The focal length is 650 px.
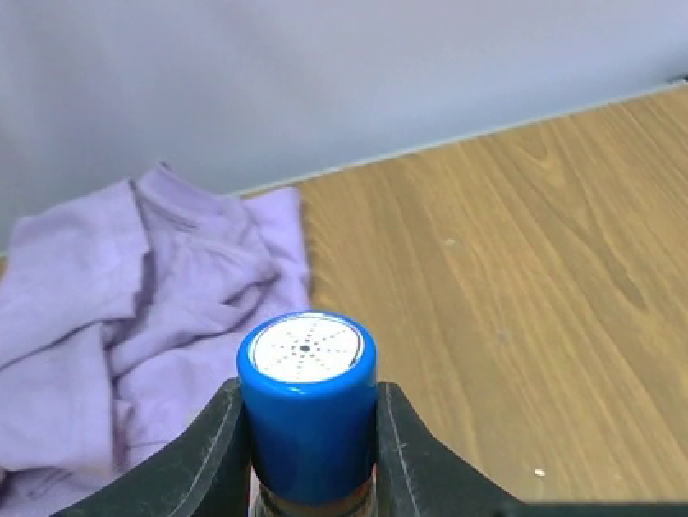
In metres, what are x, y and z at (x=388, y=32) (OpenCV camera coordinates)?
(0.030, -0.155, 0.457)

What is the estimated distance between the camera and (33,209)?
508 millimetres

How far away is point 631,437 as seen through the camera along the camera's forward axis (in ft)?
0.94

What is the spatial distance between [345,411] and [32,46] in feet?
1.33

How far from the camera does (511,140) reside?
452 mm

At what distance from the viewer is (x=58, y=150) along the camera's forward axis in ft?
1.57

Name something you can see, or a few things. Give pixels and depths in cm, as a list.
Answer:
- small blue cylinder (306,366): 12.0 cm

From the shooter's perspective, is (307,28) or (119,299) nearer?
(119,299)

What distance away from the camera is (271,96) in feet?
1.56

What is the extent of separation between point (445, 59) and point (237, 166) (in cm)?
17.5

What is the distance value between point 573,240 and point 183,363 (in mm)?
231

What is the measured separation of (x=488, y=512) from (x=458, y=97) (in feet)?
1.50

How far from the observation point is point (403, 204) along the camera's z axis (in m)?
0.43

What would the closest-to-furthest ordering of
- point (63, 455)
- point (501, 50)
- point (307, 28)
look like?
1. point (63, 455)
2. point (307, 28)
3. point (501, 50)

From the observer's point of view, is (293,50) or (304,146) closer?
(293,50)

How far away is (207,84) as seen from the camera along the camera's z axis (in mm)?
462

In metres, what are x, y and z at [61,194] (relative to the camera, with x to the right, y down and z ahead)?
(-0.219, -0.049, 0.503)

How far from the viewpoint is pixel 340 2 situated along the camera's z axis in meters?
0.44
